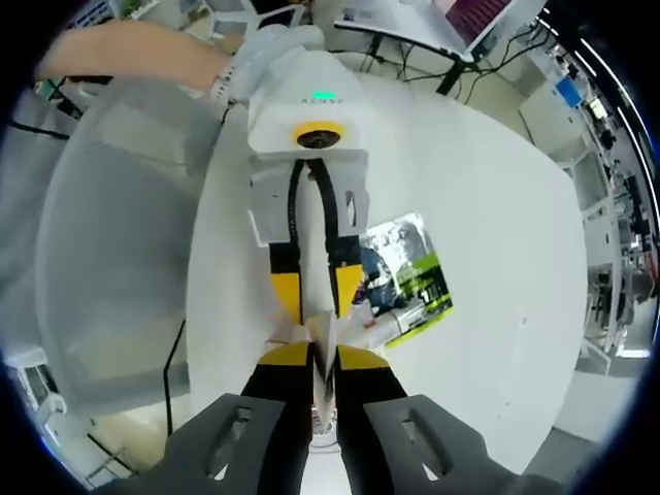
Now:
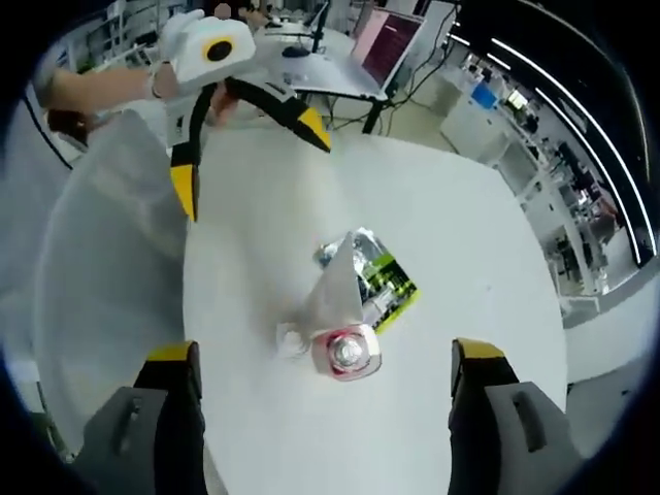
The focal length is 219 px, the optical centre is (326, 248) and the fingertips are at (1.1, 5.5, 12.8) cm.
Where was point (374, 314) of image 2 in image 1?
[394, 331]
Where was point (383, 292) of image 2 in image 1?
[412, 307]
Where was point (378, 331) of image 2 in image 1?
[392, 345]
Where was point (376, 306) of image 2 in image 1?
[398, 324]
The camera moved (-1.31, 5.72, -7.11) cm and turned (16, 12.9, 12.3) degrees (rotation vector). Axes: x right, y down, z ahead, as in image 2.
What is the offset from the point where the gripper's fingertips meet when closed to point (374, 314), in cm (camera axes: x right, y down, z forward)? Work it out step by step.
Match in image 1: (394, 331)
Lens distortion: small
Corrected for the turn = (394, 331) rotated by (-16, -12.9, -12.3) degrees = (373, 390)
Parallax in y = 390 − 314 = 76 px
Pixels from centre = 390 − 248 = 142 px
Depth = (focal length × move down − pixels from centre × move ahead) / parallax = (219 × 5.72 − 142 × (-7.11)) / 76 = (1252.68 − (-1009.62)) / 76 = 2262.3 / 76 = 29.8 cm
Right of the camera ≈ 6.9 cm
Down from the camera ≈ 9.3 cm
Offset = (right, down, depth) − fingertips = (6.9, 9.3, 29.8) − (1.1, 5.5, 12.8) = (5.8, 3.8, 17.0) cm
Between the fingers? no
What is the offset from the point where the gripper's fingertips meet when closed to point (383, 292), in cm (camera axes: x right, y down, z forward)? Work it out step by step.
Match in image 1: (412, 307)
Lens distortion: small
Corrected for the turn = (412, 307) rotated by (-16, -12.9, -12.3) degrees = (382, 356)
Parallax in y = 356 − 292 = 64 px
Pixels from centre = 356 − 248 = 108 px
Depth = (focal length × move down − pixels from centre × move ahead) / parallax = (219 × 5.72 − 108 × (-7.11)) / 64 = (1252.68 − (-767.88)) / 64 = 2020.56 / 64 = 31.6 cm
Right of the camera ≈ 8.5 cm
Down from the camera ≈ 6.6 cm
Offset = (right, down, depth) − fingertips = (8.5, 6.6, 31.6) − (1.1, 5.5, 12.8) = (7.4, 1.1, 18.8) cm
Between the fingers? no
